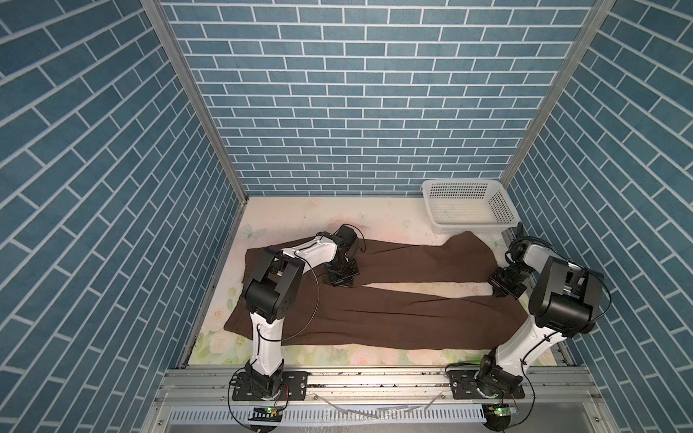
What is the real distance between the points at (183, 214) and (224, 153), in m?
0.331
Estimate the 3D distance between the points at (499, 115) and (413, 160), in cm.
34.2
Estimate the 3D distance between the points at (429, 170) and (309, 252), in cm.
75.0
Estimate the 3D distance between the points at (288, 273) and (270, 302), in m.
0.065
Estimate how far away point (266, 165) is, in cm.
112.4
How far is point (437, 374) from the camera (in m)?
0.786
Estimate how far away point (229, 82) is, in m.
0.876
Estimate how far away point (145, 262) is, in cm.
69.5
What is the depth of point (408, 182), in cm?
121.3
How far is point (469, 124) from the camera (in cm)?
99.5
